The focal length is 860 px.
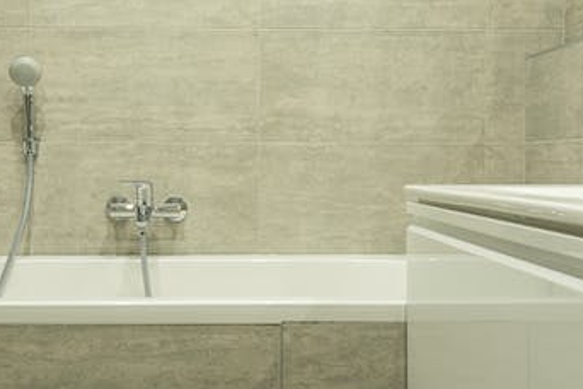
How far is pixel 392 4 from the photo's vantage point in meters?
2.48

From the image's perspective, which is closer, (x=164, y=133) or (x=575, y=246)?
(x=575, y=246)

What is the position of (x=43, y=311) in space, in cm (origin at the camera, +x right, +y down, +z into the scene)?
(-45, 21, 154)

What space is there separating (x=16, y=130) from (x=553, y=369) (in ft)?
6.01

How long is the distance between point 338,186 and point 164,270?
0.55 m

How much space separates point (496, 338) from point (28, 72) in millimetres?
1560

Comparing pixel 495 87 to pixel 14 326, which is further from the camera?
pixel 495 87

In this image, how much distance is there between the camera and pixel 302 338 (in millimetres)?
1608

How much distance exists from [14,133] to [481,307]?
163cm

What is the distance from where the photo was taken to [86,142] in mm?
2412

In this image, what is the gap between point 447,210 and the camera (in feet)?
4.43

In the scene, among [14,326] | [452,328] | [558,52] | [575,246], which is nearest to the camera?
[575,246]

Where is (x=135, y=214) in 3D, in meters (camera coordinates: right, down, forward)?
(-0.43, 0.05, 2.35)

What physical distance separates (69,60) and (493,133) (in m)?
1.25

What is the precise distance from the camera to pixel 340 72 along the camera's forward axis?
248cm

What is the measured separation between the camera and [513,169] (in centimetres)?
258

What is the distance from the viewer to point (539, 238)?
3.21 ft

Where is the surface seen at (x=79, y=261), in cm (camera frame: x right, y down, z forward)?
(-59, 19, 236)

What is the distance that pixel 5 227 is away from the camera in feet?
7.90

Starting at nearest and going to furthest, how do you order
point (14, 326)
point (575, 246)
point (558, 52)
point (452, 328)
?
1. point (575, 246)
2. point (452, 328)
3. point (14, 326)
4. point (558, 52)

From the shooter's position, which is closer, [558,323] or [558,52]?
[558,323]

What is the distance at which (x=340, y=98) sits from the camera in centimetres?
249

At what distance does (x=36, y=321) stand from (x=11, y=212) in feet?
3.09
